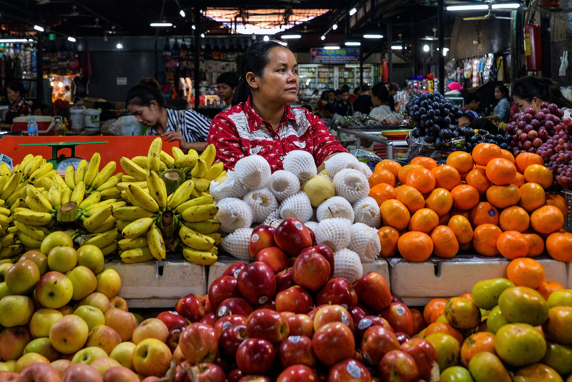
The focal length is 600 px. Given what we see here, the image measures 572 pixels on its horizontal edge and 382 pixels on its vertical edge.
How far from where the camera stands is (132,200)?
2386 millimetres

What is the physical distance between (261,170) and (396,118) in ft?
23.8

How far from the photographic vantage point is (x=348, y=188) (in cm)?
241

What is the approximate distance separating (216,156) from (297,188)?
29.7 inches

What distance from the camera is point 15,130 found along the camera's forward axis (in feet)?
25.0

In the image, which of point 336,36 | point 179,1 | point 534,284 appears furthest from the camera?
point 336,36

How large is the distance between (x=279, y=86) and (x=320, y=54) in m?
26.4

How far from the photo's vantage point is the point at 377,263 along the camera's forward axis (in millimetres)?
2324

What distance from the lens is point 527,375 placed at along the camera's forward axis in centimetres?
162

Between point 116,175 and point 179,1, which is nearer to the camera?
point 116,175

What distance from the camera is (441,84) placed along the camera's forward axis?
12.3 m

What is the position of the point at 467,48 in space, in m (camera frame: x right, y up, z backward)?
(5.26, 4.12, -16.80)

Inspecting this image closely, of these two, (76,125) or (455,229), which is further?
(76,125)

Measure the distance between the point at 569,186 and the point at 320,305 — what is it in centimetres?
129

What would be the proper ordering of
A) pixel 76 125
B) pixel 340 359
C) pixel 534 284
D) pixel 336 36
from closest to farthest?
pixel 340 359
pixel 534 284
pixel 76 125
pixel 336 36

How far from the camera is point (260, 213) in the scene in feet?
7.85

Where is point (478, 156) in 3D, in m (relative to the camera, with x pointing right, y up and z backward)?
(0.88, 0.16, -2.65)

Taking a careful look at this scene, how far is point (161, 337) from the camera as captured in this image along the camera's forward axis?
79.2 inches

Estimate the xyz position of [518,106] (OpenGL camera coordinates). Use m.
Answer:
(2.00, 0.73, -4.98)

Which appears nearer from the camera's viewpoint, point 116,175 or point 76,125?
point 116,175

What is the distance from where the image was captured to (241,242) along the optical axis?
2330 mm

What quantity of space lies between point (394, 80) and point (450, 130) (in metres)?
26.7

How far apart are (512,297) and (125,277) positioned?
143 cm
